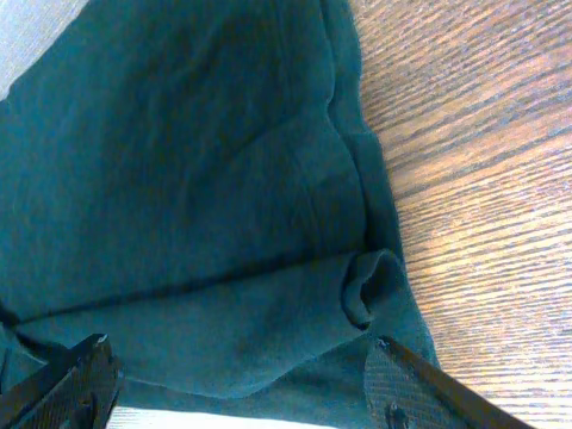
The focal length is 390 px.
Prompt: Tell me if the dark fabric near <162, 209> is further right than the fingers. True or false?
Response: false

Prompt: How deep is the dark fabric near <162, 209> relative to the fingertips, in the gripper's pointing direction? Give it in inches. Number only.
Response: 5.0

